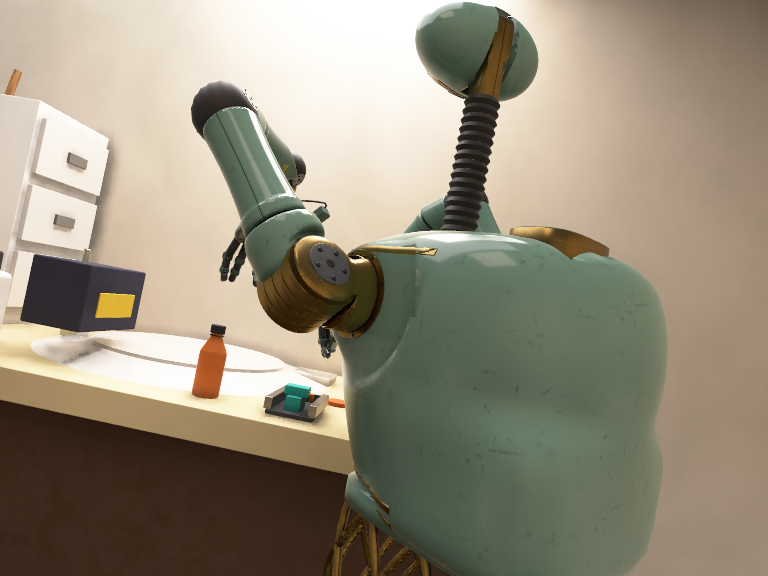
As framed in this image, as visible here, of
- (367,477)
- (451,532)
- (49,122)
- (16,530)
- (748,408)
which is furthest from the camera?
(748,408)

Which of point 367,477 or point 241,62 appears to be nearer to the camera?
point 367,477

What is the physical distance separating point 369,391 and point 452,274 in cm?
14.6

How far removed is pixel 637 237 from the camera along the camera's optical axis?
1.660 metres

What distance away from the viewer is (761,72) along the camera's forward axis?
1.658m

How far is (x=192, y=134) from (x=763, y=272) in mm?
1809

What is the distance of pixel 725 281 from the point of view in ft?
5.374

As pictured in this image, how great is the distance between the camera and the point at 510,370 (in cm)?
44.7

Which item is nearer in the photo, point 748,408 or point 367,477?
point 367,477

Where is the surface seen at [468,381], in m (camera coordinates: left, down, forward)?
(-0.071, 0.079, 0.460)

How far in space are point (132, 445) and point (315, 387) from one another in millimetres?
452

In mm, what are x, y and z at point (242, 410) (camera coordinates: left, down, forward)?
(263, 228, 1018)

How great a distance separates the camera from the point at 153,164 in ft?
5.803

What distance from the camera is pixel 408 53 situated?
173.1cm

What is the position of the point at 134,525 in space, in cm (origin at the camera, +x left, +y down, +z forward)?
(48.4, 46.0, 106.2)

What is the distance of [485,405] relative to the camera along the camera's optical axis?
1.482 ft

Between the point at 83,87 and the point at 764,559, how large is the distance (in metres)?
2.554

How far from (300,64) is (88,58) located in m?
0.706

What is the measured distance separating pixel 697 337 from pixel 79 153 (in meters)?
1.908

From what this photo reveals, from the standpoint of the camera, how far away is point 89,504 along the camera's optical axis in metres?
1.069

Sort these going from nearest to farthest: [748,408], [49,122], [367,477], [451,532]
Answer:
[451,532]
[367,477]
[49,122]
[748,408]

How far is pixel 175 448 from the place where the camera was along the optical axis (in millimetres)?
1063

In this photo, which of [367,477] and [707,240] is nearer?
[367,477]
